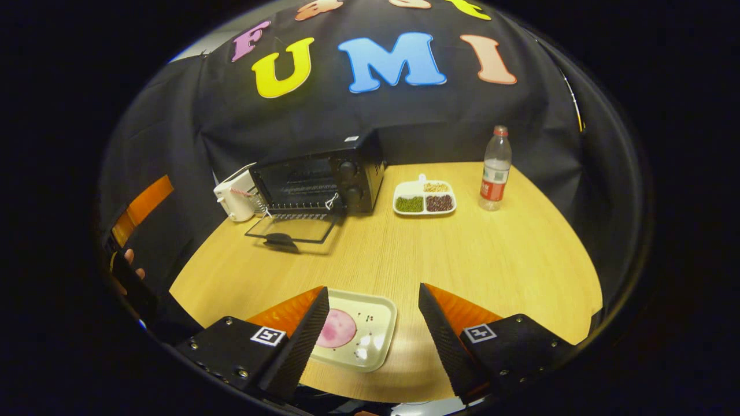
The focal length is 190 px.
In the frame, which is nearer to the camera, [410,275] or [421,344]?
[421,344]

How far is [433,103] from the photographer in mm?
472

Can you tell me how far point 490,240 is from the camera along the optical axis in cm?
33.2

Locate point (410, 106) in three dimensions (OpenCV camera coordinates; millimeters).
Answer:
(125, -393, 499)

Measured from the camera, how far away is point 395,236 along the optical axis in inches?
15.78

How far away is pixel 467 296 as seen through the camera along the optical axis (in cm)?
24.4

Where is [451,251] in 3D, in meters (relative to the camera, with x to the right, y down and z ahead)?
(0.159, 0.087, 0.335)

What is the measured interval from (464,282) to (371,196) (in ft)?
0.977

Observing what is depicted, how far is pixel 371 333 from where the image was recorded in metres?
0.214

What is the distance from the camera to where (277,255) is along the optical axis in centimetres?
40.0

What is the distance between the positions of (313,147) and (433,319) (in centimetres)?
48.3

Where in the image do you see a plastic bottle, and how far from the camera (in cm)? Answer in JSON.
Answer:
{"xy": [495, 171], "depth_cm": 30.6}

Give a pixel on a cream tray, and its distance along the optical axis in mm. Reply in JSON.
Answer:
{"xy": [376, 346], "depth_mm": 193}

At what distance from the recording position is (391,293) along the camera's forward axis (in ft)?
0.924

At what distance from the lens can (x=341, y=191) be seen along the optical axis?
0.444m

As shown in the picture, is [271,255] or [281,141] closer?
[271,255]

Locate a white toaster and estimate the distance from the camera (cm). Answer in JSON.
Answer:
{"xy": [234, 197], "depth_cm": 51.1}

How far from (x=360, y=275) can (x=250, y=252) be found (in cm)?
33.1

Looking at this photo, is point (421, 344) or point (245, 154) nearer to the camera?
point (421, 344)

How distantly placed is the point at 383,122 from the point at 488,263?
562mm

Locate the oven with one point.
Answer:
[324, 175]
